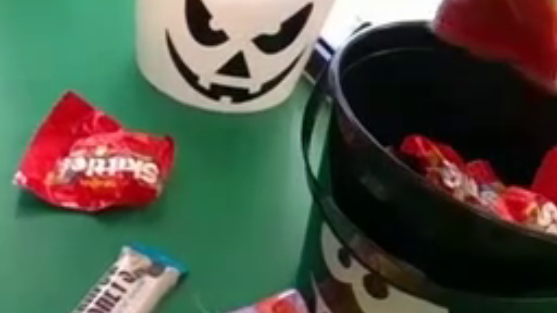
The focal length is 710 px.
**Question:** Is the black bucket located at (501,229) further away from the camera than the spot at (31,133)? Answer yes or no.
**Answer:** No.

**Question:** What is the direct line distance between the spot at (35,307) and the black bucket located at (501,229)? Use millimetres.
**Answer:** Around 196 millimetres.

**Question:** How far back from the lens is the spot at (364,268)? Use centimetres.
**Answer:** Around 29.0 centimetres.

